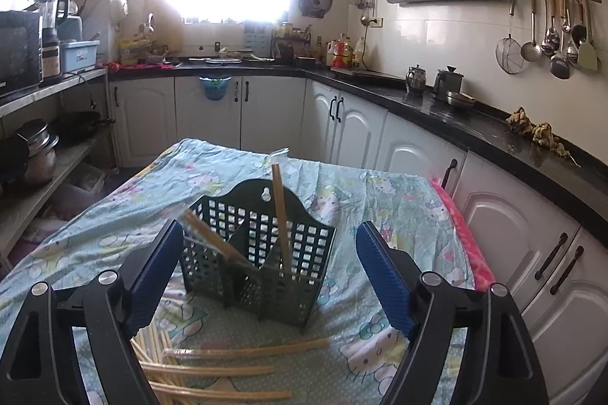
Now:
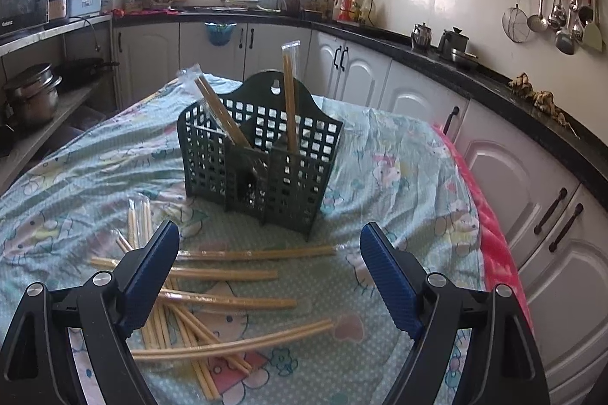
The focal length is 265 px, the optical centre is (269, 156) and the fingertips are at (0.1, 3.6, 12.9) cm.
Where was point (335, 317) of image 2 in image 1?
out of view
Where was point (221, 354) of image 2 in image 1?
out of view
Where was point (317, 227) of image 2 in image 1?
[312, 319]
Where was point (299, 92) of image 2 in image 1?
[289, 201]
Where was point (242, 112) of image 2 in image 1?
[234, 215]
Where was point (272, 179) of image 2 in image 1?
[266, 280]
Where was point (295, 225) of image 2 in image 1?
[291, 320]
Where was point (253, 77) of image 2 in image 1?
[243, 182]
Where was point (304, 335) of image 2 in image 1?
out of view
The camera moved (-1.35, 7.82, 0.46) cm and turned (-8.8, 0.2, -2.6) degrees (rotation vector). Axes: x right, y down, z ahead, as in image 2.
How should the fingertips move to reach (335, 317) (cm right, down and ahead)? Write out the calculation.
Same point in image 1: out of view, so can't triangulate
Estimated depth ≈ 21.2 cm
Right of the camera ≈ 6.2 cm
Down from the camera ≈ 15.3 cm
Offset = (right, down, depth) - fingertips = (6.2, 15.3, 21.2) - (0.1, 3.6, 12.9) = (6.1, 11.7, 8.3) cm
Between the fingers? no
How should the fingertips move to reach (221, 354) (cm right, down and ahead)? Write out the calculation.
Same point in image 1: out of view, so can't triangulate
Estimated depth ≈ 16.6 cm
Right of the camera ≈ -3.9 cm
Down from the camera ≈ 15.9 cm
Offset = (right, down, depth) - fingertips = (-3.9, 15.9, 16.6) - (0.1, 3.6, 12.9) = (-4.0, 12.3, 3.7) cm
Between the fingers? no
